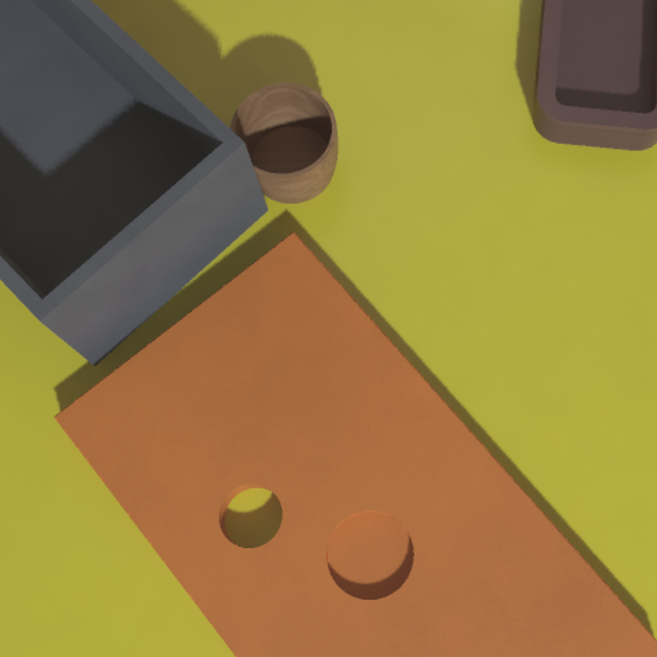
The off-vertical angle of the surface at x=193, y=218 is 0°.
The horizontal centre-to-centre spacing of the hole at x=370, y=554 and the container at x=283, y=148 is 13 centimeters.
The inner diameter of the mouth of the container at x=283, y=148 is 3 centimeters.
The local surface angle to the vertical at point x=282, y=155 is 90°.
